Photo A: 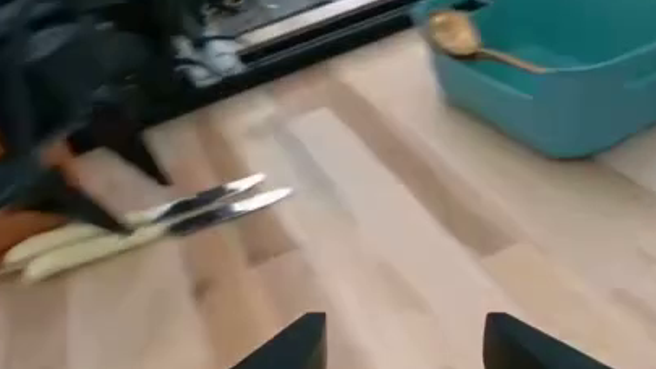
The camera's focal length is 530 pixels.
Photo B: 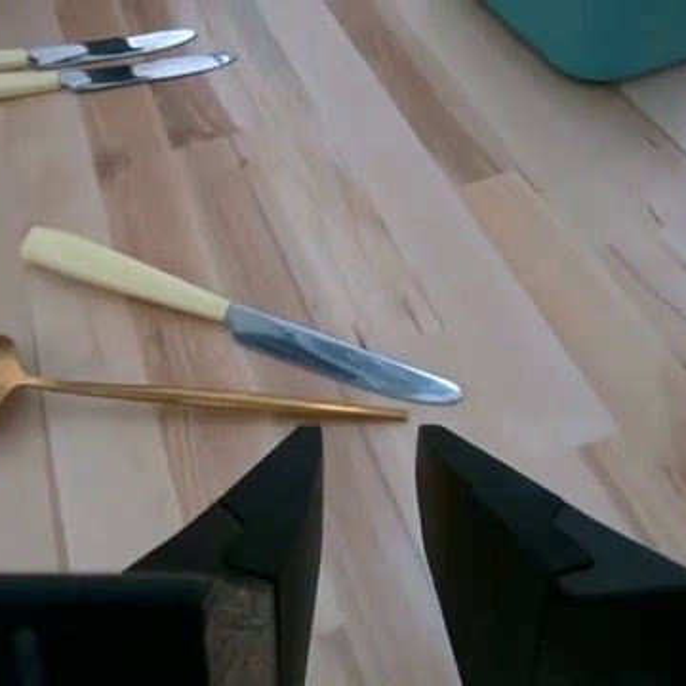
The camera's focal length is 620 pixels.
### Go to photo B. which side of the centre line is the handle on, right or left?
left

